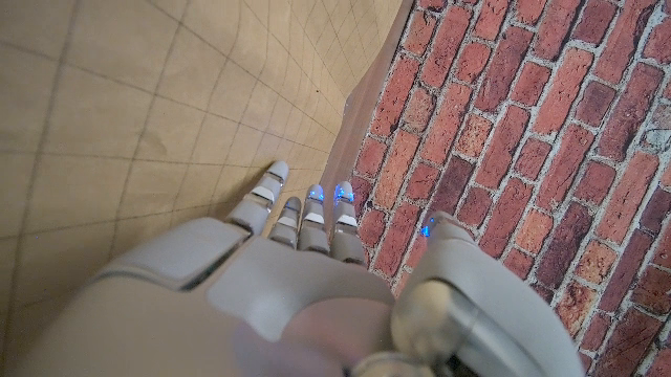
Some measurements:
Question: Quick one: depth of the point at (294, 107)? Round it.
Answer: 19 cm

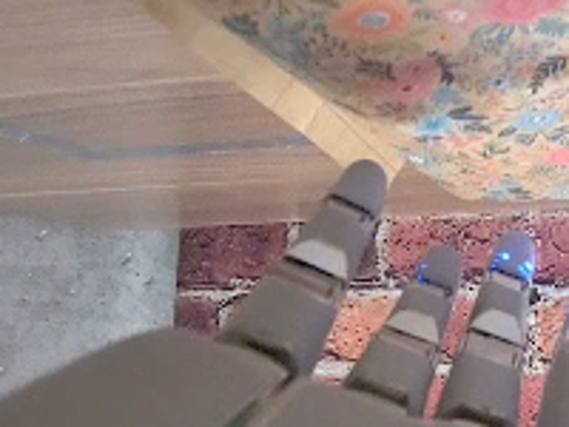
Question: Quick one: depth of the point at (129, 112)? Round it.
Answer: 35 cm

